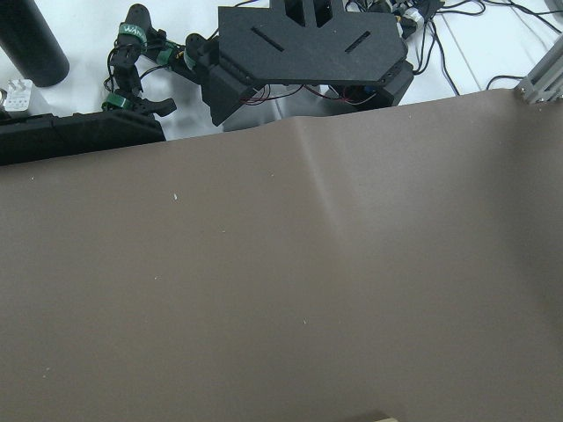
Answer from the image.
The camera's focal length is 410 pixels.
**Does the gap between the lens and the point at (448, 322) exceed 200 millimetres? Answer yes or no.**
Yes

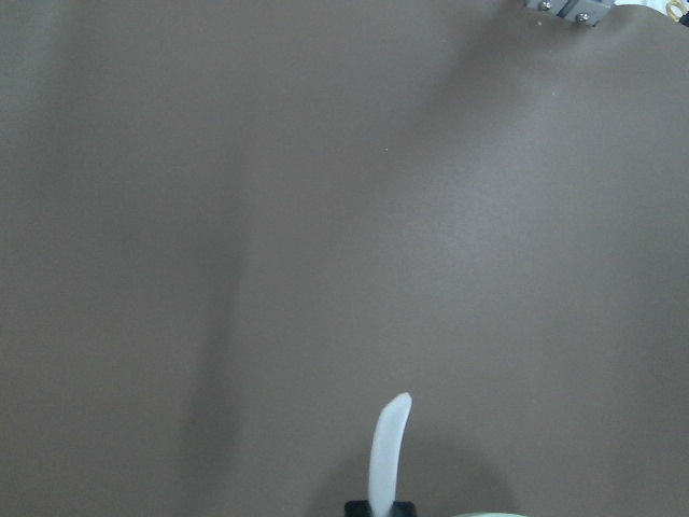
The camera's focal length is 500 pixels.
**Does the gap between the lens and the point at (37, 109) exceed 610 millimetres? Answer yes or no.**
No

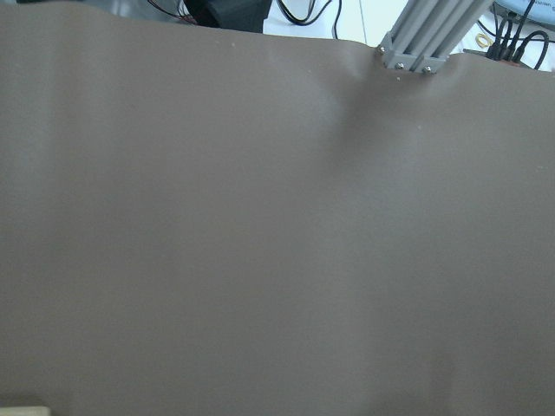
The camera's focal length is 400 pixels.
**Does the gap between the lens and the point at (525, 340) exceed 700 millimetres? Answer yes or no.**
No

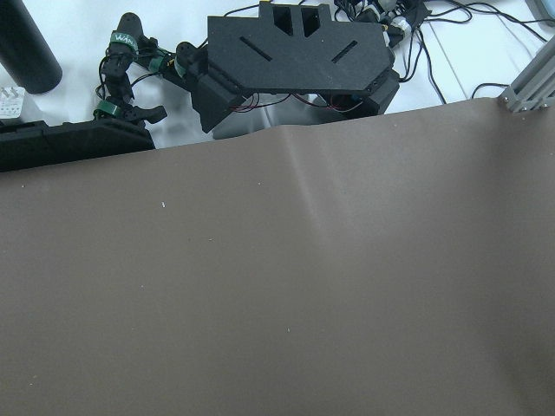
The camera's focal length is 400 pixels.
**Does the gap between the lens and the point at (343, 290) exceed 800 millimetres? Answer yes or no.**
No

